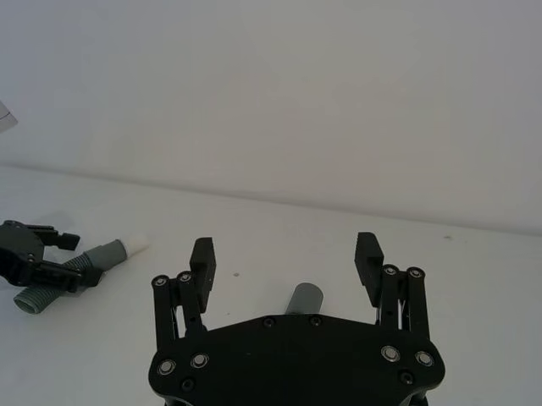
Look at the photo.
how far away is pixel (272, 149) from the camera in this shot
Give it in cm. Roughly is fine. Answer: 45 cm.
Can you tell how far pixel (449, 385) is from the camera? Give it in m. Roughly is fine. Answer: The camera is 0.25 m from pixel (449, 385).
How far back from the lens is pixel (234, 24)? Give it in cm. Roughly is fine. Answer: Approximately 38 cm.
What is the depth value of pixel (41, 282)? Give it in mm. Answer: The camera is 295 mm from pixel (41, 282).
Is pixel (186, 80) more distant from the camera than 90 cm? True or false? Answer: false
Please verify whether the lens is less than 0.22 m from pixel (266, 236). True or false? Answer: false
